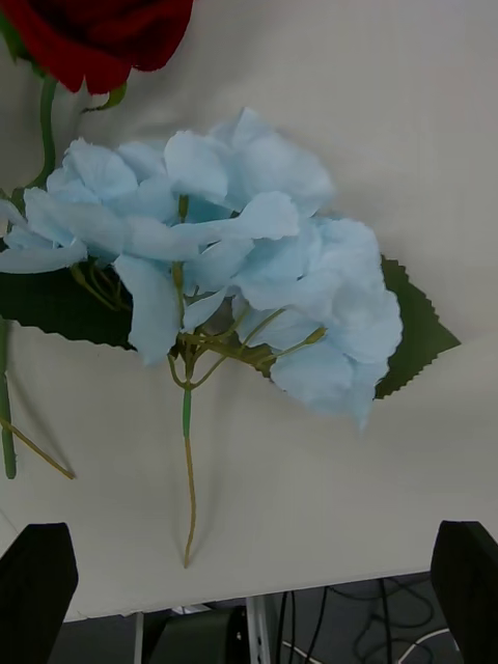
Is the spot at pixel (341, 486) less than 520 mm from the camera? True or false?
=> True.
Where along the depth axis is the spot at pixel (359, 508), counting from the camera in millimetres?
=> ~264 mm.
From the camera, how far is the spot at pixel (28, 113) in millimetres?
=> ~186 mm.
camera to the spot at pixel (382, 321) distance pls
Answer in millimetres.
=> ~146 mm.
depth check: the spot at pixel (464, 457) vs the spot at pixel (175, 57), which is farther
=> The spot at pixel (464, 457).
